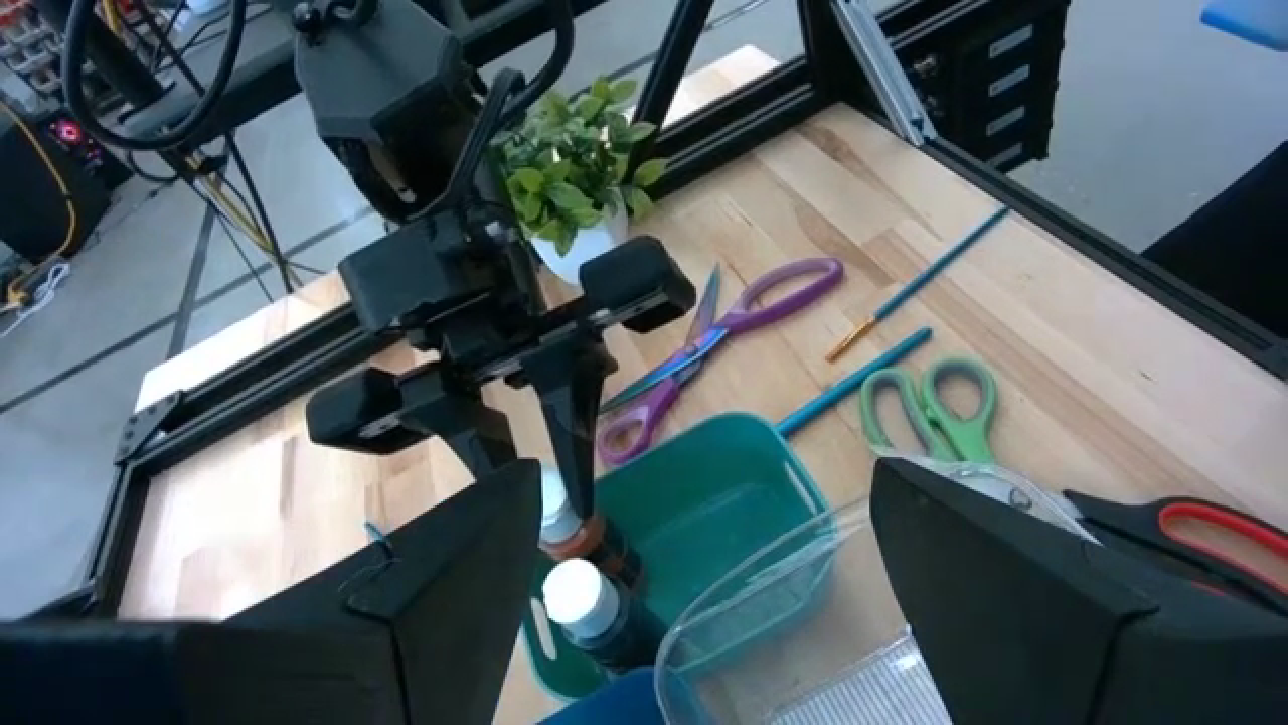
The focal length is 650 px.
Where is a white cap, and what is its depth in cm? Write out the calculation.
Position in the image: (584, 603)
Edge pixels: (551, 571), (607, 626)
Size in the image = sqrt((607 - 551)^2 + (626 - 571)^2) = 78 px
Physical size ≈ 3.2 cm
Depth = focal length * physical size / size in the image = 650 * 3.2 / 78 = 26.7 cm
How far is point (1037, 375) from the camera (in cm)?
36.7
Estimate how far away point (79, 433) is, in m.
2.442
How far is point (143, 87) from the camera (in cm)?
87.0
